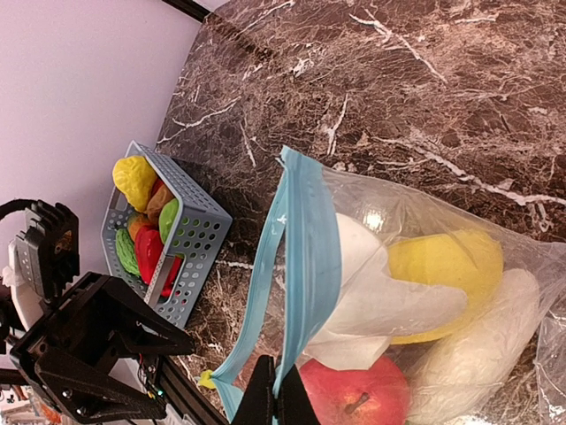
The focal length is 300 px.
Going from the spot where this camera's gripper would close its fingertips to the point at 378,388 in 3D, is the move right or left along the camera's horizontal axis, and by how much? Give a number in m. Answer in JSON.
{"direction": "right", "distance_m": 0.059}

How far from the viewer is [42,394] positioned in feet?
0.451

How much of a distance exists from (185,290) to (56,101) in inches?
19.75

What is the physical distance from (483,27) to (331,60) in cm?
17.7

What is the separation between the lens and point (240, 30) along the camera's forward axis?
0.487m

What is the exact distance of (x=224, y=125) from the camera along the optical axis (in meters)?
0.446

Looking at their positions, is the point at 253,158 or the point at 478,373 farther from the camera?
the point at 253,158

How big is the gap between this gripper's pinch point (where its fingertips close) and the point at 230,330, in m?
0.276

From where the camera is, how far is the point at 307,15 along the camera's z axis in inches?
14.46

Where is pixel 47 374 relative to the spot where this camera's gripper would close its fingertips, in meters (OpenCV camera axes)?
(-0.129, 0.039, 0.027)

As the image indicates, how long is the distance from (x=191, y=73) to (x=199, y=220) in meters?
0.404

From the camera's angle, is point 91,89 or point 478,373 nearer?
point 478,373

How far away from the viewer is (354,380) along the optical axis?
146 millimetres

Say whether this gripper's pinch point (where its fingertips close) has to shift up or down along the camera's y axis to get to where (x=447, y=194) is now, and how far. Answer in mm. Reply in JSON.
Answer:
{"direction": "up", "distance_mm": 67}

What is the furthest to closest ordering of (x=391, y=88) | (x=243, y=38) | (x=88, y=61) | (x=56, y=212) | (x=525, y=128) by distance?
(x=88, y=61)
(x=243, y=38)
(x=391, y=88)
(x=525, y=128)
(x=56, y=212)

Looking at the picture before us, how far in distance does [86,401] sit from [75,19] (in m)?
0.720

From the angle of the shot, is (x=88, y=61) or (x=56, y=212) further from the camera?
(x=88, y=61)

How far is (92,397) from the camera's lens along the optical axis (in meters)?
0.148

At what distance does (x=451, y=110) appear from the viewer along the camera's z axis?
216 millimetres

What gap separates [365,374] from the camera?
0.149 m

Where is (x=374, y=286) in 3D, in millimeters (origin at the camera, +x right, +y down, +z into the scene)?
(51, 38, 147)

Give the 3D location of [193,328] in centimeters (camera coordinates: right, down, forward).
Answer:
(-11.7, 16.4, 40.3)

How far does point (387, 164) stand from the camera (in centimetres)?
25.2

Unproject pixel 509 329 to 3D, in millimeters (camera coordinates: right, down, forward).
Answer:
(160, 79, 153)

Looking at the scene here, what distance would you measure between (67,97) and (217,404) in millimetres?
645

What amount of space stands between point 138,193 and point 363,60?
1.171 ft

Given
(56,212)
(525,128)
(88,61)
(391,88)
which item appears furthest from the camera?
(88,61)
